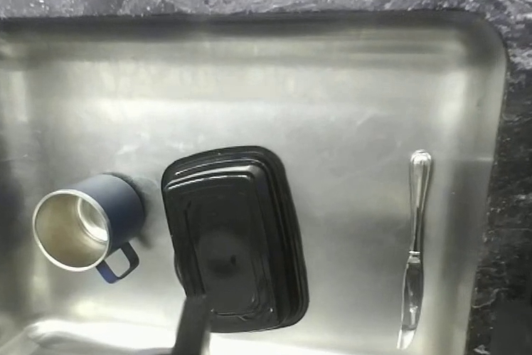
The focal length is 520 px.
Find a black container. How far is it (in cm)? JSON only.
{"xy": [237, 240], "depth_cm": 57.8}
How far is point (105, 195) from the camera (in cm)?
57.2
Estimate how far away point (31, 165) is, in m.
0.649
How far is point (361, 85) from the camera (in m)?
0.535
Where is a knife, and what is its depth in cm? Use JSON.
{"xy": [415, 252], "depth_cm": 57.6}
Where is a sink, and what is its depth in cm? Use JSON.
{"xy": [358, 81], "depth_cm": 53.5}
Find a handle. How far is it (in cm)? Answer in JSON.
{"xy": [133, 265], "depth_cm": 62.2}
